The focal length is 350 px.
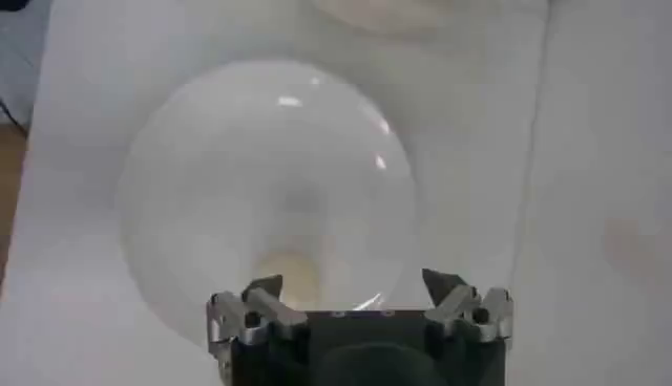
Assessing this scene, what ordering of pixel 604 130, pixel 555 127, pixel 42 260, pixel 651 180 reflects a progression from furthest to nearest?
pixel 555 127, pixel 604 130, pixel 651 180, pixel 42 260

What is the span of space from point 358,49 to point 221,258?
0.293m

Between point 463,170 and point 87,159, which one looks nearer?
point 87,159

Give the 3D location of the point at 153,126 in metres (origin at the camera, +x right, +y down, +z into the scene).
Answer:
(-0.178, -0.070, 0.329)

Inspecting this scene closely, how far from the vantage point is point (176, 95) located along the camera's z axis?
1.097ft

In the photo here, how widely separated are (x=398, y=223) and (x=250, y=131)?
0.207 m

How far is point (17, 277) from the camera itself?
0.311m

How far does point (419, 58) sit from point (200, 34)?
26.7 cm

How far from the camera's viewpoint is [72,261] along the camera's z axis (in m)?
0.326

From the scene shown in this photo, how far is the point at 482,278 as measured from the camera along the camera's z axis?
509mm

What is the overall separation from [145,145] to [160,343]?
0.203 m

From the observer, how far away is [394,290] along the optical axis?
0.453m

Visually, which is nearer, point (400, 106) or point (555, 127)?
point (400, 106)

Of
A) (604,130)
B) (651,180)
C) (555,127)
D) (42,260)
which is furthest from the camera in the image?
(555,127)

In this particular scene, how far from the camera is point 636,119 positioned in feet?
1.368

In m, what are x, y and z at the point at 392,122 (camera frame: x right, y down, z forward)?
(0.066, -0.099, 0.443)

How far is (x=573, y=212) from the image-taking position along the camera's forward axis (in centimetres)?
46.9

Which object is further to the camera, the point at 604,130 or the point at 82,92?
the point at 604,130

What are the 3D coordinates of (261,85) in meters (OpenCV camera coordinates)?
(-0.083, -0.121, 0.367)

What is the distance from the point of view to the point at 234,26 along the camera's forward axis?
0.369 metres

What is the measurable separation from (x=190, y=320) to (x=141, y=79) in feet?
0.812

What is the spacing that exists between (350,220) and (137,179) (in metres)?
0.230

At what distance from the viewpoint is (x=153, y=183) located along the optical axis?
33.8 centimetres
